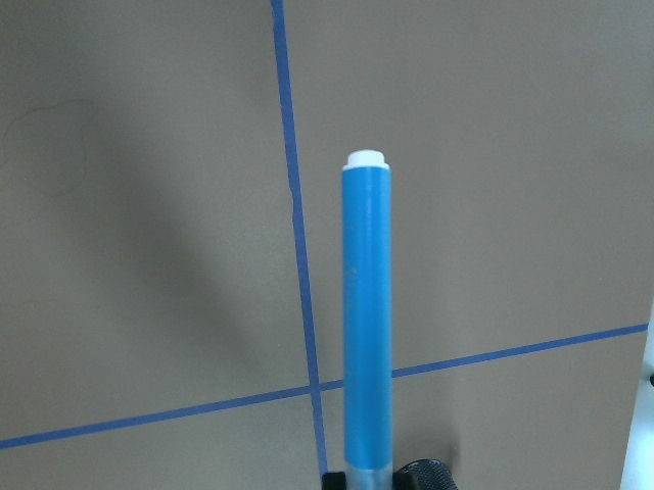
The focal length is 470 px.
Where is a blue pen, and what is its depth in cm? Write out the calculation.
Pixel: (366, 173)
Opposite edges: (344, 320), (391, 319)
Span in pixels = √((391 − 344)² + (320 − 319)²) = 47 px
True span ≈ 1.5 cm
Distance from the camera = focal length × true span ÷ span in pixels = 470 × 1.5 ÷ 47 = 15.0 cm
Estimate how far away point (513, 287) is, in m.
0.508
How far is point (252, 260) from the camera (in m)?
0.444
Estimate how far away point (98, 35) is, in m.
0.359
